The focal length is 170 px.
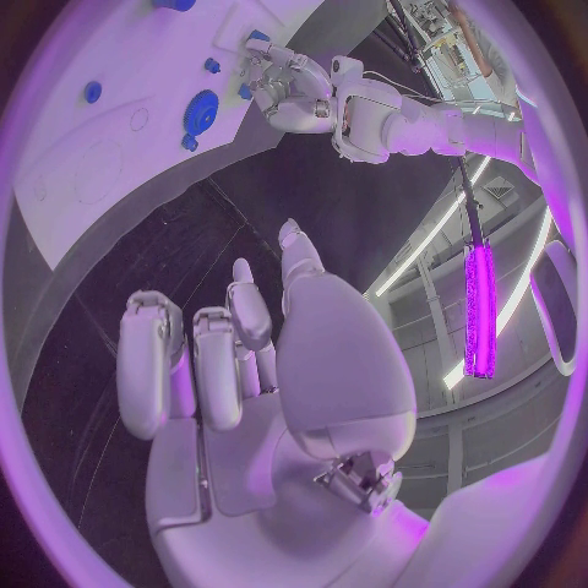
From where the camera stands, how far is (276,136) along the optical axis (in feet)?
1.839

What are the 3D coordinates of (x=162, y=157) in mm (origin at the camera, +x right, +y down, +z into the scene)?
(-186, -160, 168)

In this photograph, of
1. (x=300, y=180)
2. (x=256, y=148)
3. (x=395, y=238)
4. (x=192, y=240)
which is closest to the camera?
(x=256, y=148)

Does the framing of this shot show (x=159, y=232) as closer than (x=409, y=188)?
Yes

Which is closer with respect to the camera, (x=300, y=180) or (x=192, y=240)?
(x=192, y=240)

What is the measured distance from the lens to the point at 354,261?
121.4 cm

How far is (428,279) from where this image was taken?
2.100 metres

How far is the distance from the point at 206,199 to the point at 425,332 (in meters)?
3.137

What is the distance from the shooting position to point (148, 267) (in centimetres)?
54.2

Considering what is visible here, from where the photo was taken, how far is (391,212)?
104.4 cm

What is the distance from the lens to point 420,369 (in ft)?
6.493

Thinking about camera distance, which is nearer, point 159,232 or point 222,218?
point 159,232

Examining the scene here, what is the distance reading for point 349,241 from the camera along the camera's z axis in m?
1.140

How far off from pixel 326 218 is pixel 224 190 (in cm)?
65.7

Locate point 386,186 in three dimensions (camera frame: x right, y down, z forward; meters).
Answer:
(0.687, -0.601, 0.954)

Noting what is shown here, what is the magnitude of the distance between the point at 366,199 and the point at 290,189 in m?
0.529

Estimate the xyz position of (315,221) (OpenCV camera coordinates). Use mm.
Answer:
(175, -382, 1045)

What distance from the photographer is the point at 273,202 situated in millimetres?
948

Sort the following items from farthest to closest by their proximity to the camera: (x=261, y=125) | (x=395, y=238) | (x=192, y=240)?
(x=395, y=238) → (x=192, y=240) → (x=261, y=125)

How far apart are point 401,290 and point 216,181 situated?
3214 mm

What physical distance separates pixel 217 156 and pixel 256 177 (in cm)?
61.1

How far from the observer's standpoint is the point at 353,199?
994 mm

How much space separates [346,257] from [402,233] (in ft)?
1.721
